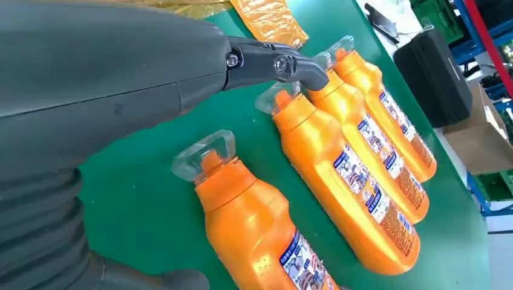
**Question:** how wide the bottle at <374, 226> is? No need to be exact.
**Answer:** 7 cm

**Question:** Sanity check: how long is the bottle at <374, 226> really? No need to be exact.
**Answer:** 28 cm

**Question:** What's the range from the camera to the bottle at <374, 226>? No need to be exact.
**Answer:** 31 cm

